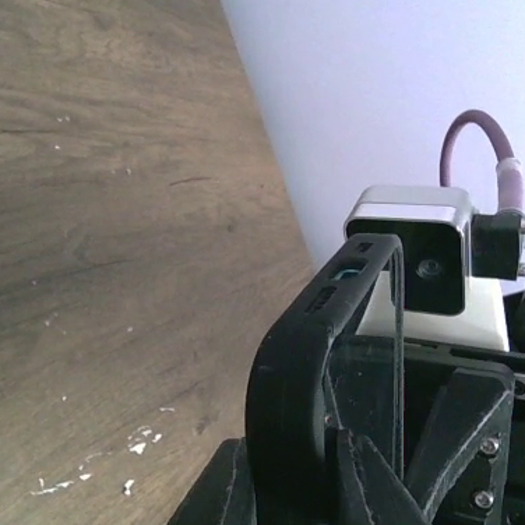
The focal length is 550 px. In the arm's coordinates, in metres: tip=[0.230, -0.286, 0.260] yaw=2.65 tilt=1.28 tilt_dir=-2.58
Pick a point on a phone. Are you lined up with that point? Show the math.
Phone: pixel (316, 349)
Spot straight below the gripper: (295, 469)
Gap right in the image ~ -0.016 m (measured parallel to the ground, though from here the point appears right of the landing spot)
Gap up in the image ~ 0.013 m
Image right, in the arm's axes = (cos(yaw), sin(yaw)) = (cos(2.65), sin(2.65)) = (-0.882, 0.472)
Image up, in the arm's axes = (-sin(yaw), cos(yaw)) = (-0.472, -0.882)
Move = gap right * image right + gap up * image up = -0.016 * (-0.882, 0.472) + 0.013 * (-0.472, -0.882) = (0.008, -0.019) m
Target = tip + move = (0.230, -0.286) + (0.008, -0.019) = (0.238, -0.305) m
Distance to move = sqrt(0.008**2 + (-0.019)**2) = 0.021 m
Lined up (within 0.02 m)? 0.021 >= 0.02, so no
